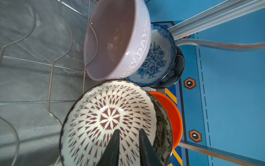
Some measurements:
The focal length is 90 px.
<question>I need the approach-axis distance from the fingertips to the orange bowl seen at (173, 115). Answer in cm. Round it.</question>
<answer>7 cm</answer>
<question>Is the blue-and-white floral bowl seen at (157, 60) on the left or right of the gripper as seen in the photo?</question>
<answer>right</answer>
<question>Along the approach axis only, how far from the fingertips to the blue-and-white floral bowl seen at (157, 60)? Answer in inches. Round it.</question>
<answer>6 in</answer>
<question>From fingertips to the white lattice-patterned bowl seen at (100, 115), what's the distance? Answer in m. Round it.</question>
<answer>0.07 m</answer>
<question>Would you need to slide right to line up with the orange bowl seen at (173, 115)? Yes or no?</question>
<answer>yes</answer>
